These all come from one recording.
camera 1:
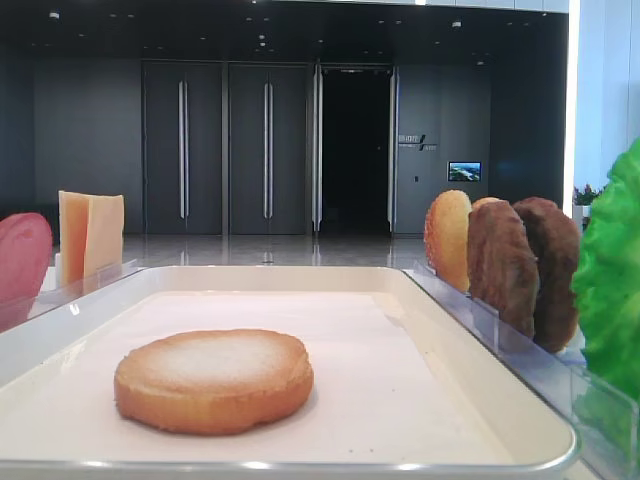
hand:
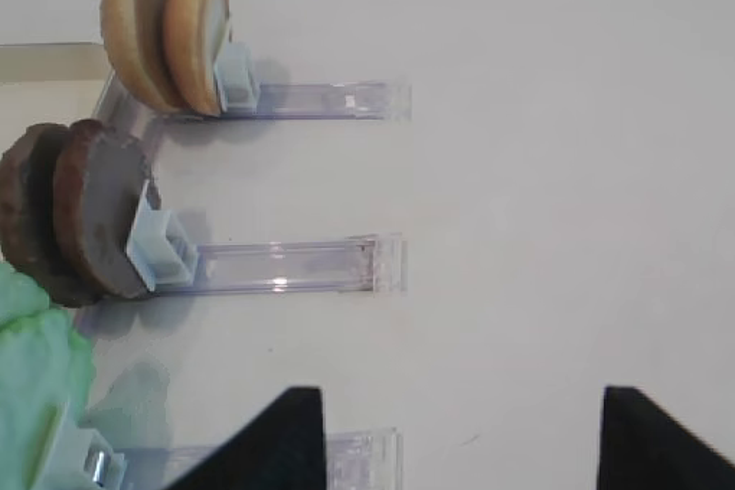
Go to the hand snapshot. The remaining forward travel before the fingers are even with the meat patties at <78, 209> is 0.209 meters.
